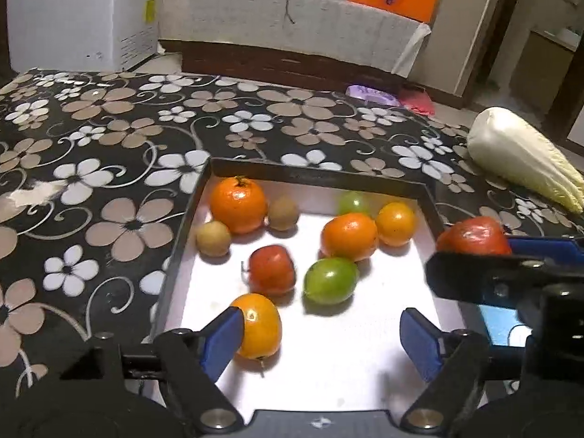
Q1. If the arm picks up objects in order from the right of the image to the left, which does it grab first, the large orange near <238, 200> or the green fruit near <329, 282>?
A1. the green fruit

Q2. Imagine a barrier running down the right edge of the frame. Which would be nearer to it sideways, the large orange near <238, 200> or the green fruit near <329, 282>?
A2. the green fruit

